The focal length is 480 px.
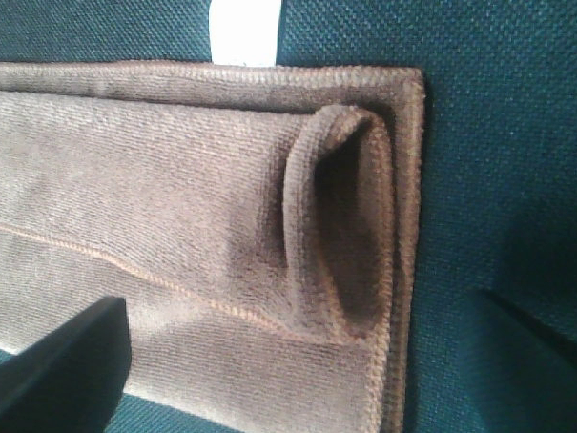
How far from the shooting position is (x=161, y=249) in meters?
0.151

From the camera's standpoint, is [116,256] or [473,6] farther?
[116,256]

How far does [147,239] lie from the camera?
15.4cm

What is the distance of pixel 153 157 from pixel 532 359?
4.67 inches

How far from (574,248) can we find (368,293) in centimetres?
5.5

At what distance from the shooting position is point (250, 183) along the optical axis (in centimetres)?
13.4

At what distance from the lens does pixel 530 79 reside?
121mm

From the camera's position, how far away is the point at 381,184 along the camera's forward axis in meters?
0.129

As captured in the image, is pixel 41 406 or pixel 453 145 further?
pixel 453 145

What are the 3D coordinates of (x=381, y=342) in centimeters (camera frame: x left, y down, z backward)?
(-2.7, 3.7, -14.0)

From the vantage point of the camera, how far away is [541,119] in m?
0.123

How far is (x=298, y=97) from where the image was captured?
0.139m

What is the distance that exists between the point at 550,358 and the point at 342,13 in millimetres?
101

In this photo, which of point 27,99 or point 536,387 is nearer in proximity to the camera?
point 536,387

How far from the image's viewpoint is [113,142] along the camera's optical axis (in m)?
0.161

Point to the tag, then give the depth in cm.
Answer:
(246, 26), 14.9 cm

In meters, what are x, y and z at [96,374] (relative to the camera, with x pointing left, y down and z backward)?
(0.040, 0.033, -0.102)

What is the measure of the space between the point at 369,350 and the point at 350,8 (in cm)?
9.9
